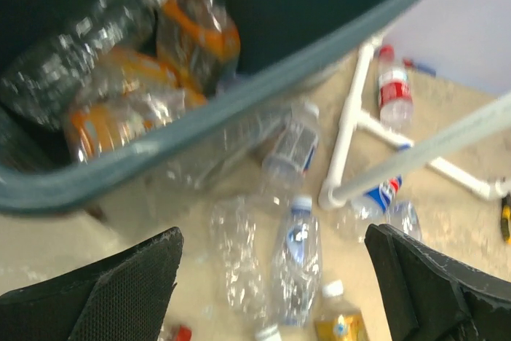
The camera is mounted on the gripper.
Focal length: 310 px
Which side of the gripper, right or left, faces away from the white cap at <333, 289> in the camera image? Left.
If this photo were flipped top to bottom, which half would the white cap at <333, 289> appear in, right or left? Right.
